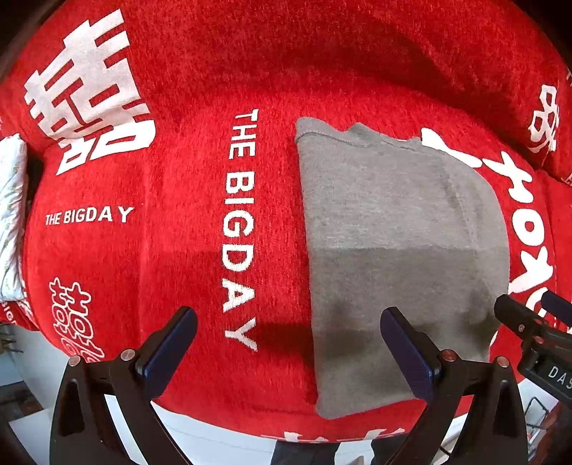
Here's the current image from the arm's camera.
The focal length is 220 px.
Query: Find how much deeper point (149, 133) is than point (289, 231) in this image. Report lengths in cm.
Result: ~7.3 centimeters
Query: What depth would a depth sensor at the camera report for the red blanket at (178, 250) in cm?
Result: ~24.0 centimeters
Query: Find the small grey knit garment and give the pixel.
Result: (393, 250)
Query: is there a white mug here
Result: No
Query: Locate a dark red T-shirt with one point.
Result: I'd need a view that shows the dark red T-shirt, and this one doesn't.
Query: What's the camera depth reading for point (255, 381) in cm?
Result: ~20.2 centimeters
